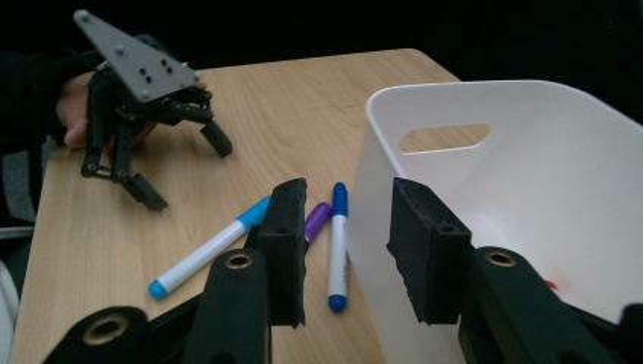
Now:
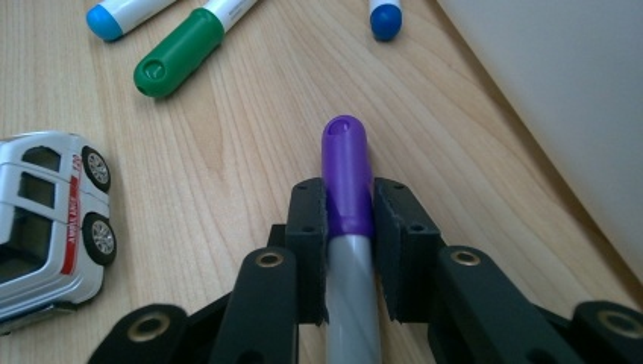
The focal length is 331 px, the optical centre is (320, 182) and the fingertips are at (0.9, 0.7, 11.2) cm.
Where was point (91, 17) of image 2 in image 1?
[151, 288]
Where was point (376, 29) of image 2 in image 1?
[331, 306]
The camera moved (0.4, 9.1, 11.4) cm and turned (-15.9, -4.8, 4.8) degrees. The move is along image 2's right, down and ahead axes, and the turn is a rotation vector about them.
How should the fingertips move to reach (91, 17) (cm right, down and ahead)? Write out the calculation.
Match in image 1: (151, 288)
Lens distortion: small
Corrected for the turn = (151, 288) rotated by (15.9, 4.8, -4.8) degrees = (197, 202)
Shift in y = 202 - 17 = 185 px
Pixels from centre = 202 - 182 = 20 px
Depth = (focal length * move down - pixels from centre * move ahead) / shift = (331 * 9.1 - 20 * 11.4) / 185 = (3012.1 - 228) / 185 = 2784.1 / 185 = 15.0 cm
Right of the camera ≈ -10.5 cm
Down from the camera ≈ -7.6 cm
From the fingertips = (right, down, depth) - fingertips = (-10.5, -7.6, 15.0) - (0.9, 0.7, 11.2) = (-11.4, -8.3, 3.8) cm
Between the fingers? no
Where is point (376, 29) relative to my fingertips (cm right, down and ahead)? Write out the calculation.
Match in image 1: (331, 306)
Lens distortion: small
Corrected for the turn = (331, 306) rotated by (15.9, 4.8, -4.8) degrees = (364, 207)
Shift in y = 207 - 29 = 178 px
Pixels from centre = 207 - 182 = 25 px
Depth = (focal length * move down - pixels from centre * move ahead) / shift = (331 * 9.1 - 25 * 11.4) / 178 = (3012.1 - 285) / 178 = 2727.1 / 178 = 15.3 cm
Right of the camera = (x - centre x) * depth / focal length = (376 - 320) * 15.3 / 331 = 2.6 cm
Down from the camera = (y - centre y) * depth / focal length = (29 - 182) * 15.3 / 331 = -7.1 cm
From the fingertips = (right, down, depth) - fingertips = (2.6, -7.1, 15.3) - (0.9, 0.7, 11.2) = (1.7, -7.8, 4.1) cm
Between the fingers? no
